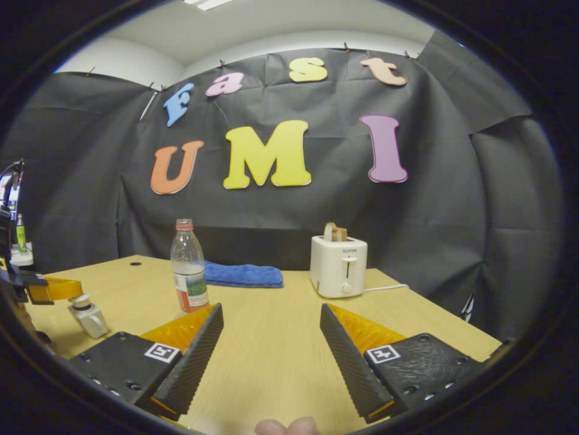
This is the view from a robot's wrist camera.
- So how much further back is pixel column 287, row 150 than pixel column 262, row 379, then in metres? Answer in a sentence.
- Pixel column 287, row 150 sits 0.57m further back.
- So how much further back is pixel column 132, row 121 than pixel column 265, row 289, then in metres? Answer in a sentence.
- Pixel column 132, row 121 sits 0.27m further back.
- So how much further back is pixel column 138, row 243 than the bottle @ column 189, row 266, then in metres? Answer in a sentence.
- Pixel column 138, row 243 sits 0.48m further back.
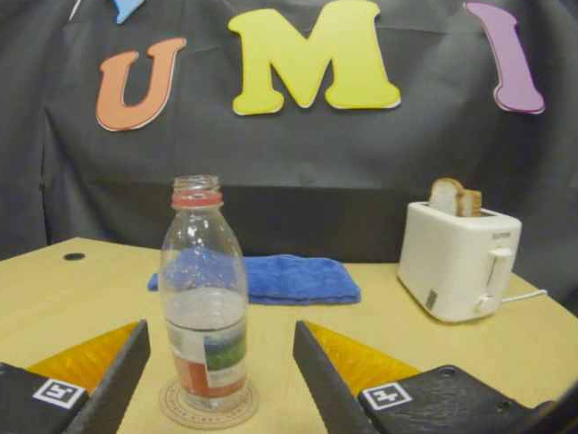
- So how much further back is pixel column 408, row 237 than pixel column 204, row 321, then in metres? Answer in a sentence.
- Pixel column 408, row 237 sits 0.35m further back.
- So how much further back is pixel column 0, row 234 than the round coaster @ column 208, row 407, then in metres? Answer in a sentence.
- Pixel column 0, row 234 sits 0.39m further back.
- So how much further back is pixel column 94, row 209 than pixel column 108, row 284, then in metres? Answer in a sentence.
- Pixel column 94, row 209 sits 0.27m further back.
